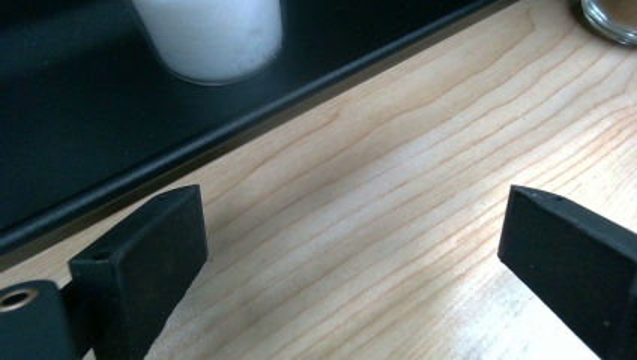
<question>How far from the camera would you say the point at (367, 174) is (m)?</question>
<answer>It's about 0.145 m away.</answer>
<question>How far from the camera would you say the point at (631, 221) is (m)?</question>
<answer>It's about 0.142 m away.</answer>
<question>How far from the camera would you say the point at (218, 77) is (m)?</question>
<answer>It's about 0.138 m away.</answer>
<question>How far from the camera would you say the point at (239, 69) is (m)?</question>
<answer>It's about 0.138 m away.</answer>
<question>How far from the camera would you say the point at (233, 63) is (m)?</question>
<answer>It's about 0.135 m away.</answer>
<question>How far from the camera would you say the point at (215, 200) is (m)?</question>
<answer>It's about 0.138 m away.</answer>
